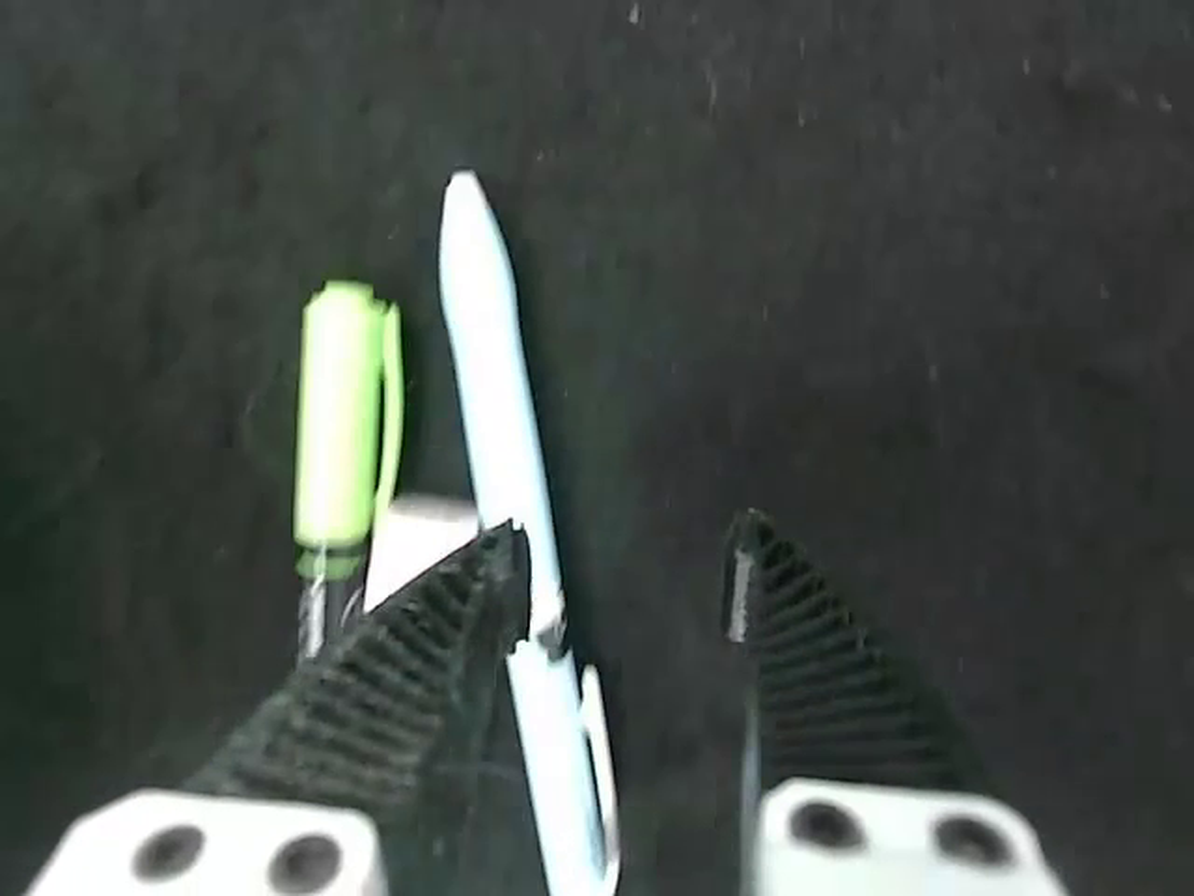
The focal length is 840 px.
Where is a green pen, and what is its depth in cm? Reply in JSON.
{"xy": [349, 378], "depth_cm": 14.0}
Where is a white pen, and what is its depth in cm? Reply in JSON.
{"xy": [562, 717], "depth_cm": 15.7}
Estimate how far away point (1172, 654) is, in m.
0.160
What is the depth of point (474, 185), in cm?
14.0
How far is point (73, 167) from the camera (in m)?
0.141
